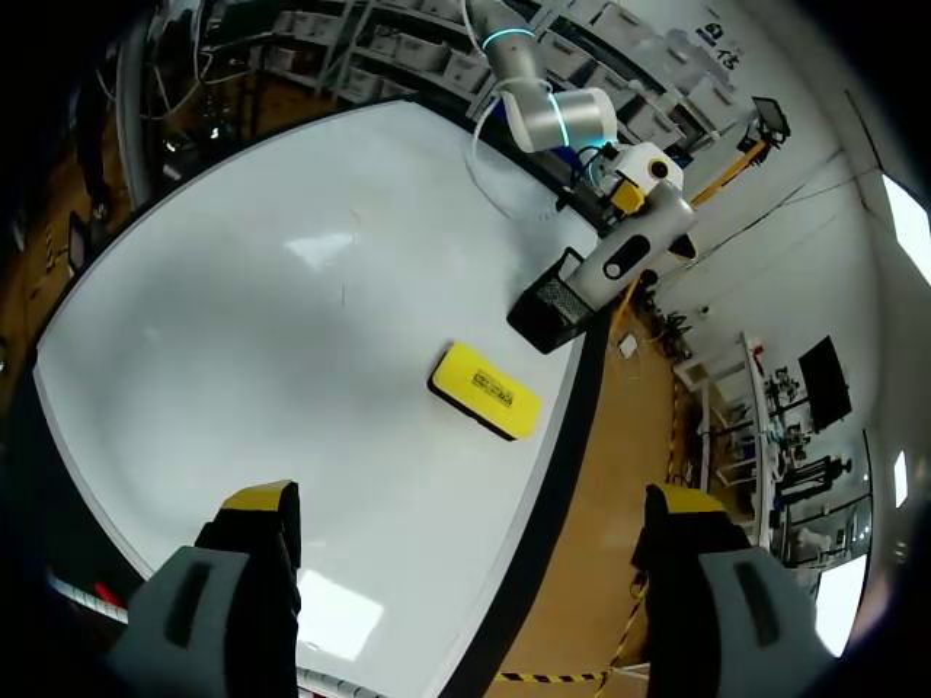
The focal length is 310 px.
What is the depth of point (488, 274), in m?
0.392
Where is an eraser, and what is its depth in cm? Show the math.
Location: (483, 390)
Endpoints: (440, 361), (534, 426)
Size in the image = sqrt((534 - 440)**2 + (426 - 361)**2) = 114 px
Actual size ~ 11.3 cm
Depth = focal length * actual size / size in the image = 310 * 11.3 / 114 = 30.7 cm
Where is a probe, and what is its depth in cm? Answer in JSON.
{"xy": [636, 245], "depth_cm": 23.6}
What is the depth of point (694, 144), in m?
1.253
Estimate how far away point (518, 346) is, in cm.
36.4
